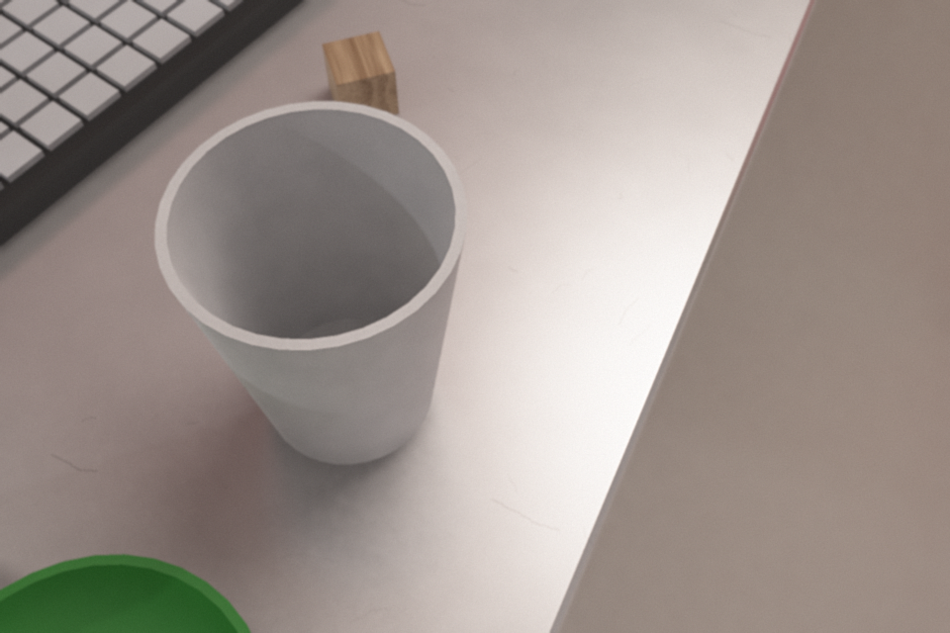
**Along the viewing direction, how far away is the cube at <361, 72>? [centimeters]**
~39 centimeters

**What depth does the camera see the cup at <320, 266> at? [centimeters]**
~33 centimeters

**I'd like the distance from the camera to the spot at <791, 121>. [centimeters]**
~166 centimeters

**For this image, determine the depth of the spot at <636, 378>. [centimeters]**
~34 centimeters

